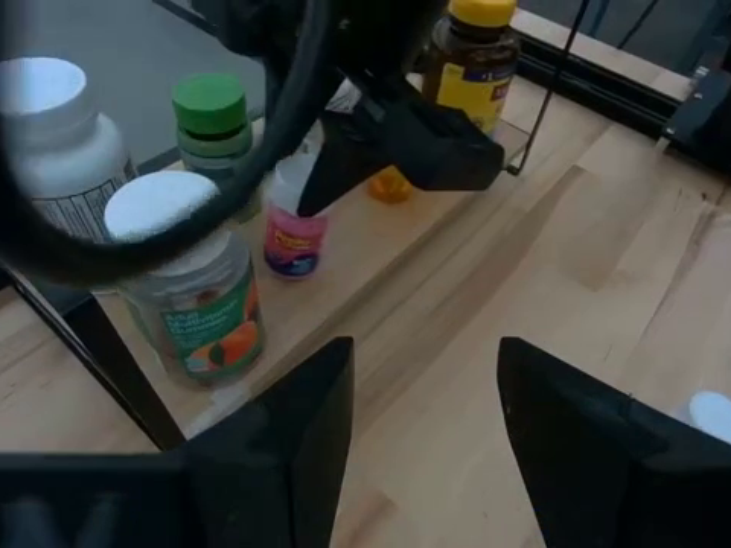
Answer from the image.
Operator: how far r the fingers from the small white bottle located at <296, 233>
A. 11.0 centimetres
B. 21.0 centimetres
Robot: B. 21.0 centimetres
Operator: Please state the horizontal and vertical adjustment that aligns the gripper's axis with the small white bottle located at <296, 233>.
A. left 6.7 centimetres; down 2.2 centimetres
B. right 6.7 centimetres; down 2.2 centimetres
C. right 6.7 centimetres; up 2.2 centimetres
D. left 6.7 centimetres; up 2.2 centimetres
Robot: A. left 6.7 centimetres; down 2.2 centimetres
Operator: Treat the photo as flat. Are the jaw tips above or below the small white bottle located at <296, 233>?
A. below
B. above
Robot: A. below
